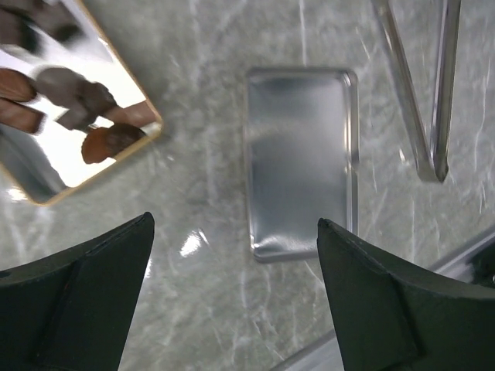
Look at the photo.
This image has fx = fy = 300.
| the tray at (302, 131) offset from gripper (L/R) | 6.1cm to the right |
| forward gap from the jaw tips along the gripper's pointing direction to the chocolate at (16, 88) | 12.9cm |
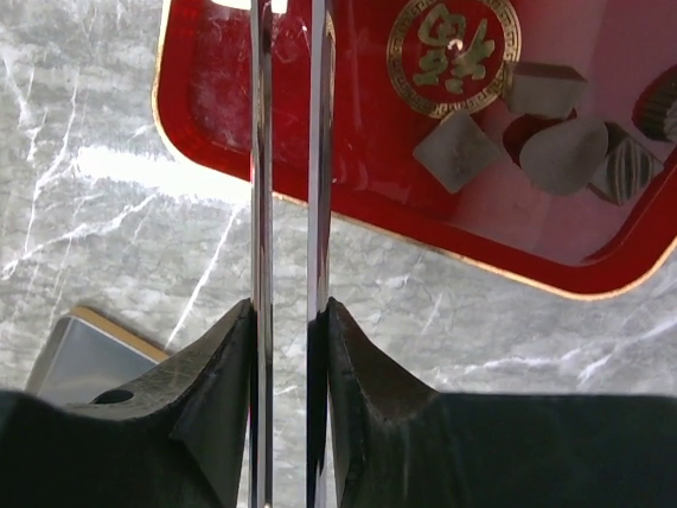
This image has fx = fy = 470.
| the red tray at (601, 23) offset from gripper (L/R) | 12.3cm to the right |
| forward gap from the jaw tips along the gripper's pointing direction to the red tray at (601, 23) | 10.9cm |
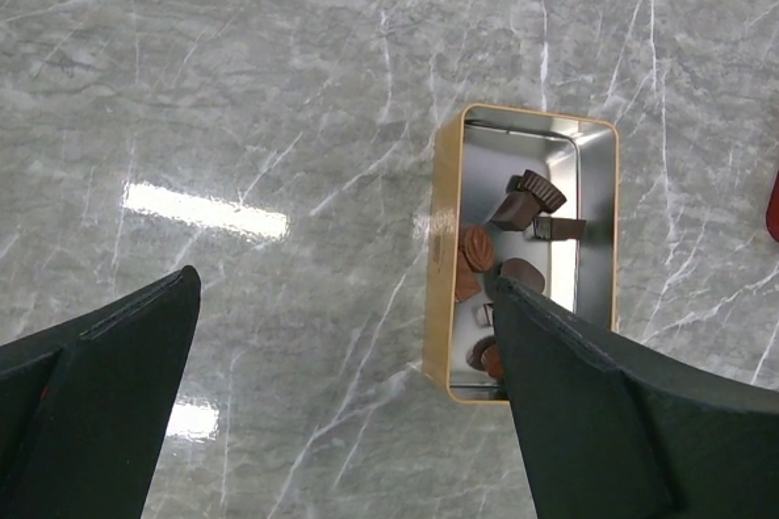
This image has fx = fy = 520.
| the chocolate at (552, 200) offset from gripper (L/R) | 13.6cm to the right |
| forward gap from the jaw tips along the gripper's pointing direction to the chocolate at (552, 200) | 16.4cm |
